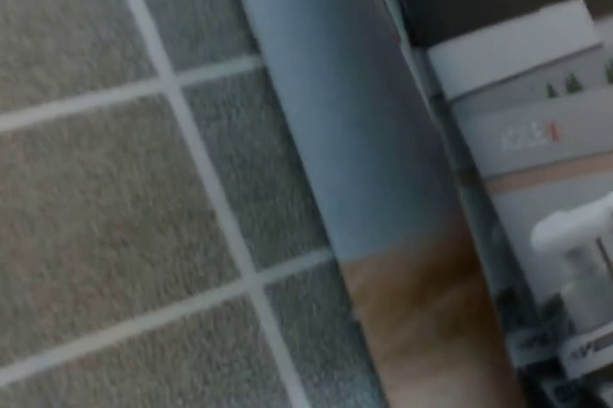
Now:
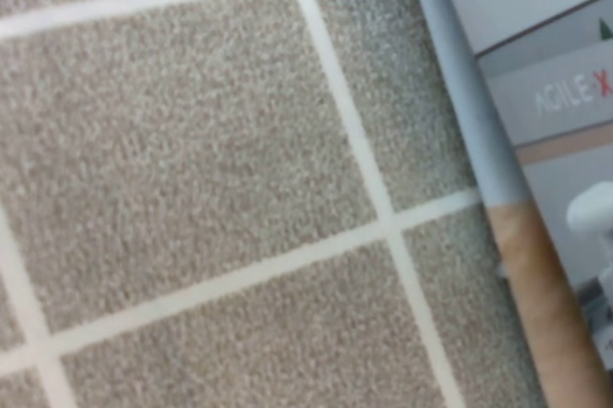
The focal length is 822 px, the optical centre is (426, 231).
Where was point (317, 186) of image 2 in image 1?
[186, 253]
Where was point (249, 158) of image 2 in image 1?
[125, 234]
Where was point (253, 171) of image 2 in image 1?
[128, 244]
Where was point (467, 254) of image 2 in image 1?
[323, 302]
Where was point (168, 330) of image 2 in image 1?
[51, 379]
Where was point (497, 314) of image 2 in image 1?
[352, 355]
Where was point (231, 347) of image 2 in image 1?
[106, 391]
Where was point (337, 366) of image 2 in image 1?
[203, 403]
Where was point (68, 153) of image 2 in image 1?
out of view
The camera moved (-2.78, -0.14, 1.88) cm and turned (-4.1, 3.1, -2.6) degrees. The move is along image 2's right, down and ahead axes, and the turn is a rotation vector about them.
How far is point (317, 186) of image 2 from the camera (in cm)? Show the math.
In image 1: (186, 253)
Lens distortion: small
Corrected for the turn = (186, 253) rotated by (4.1, -3.1, 2.6) degrees = (137, 182)
Disparity in x = 137 - 317 = -180 px
Pixels from centre = 137 - 426 = -289 px
Depth = (focal length * move right - pixels from centre * move ahead) / disparity = (822 * (-2.78) - (-289) * 1.88) / (-180) = (-2285.16 - (-543.32)) / (-180) = -1741.84 / (-180) = 9.7 cm
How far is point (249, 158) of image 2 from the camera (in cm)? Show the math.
In image 1: (125, 234)
Lens distortion: small
Corrected for the turn = (125, 234) rotated by (4.1, -3.1, 2.6) degrees = (74, 159)
Disparity in x = 74 - 249 = -175 px
Pixels from centre = 74 - 426 = -352 px
Depth = (focal length * move right - pixels from centre * move ahead) / disparity = (822 * (-2.78) - (-352) * 1.88) / (-175) = (-2285.16 - (-661.76)) / (-175) = -1623.4 / (-175) = 9.3 cm
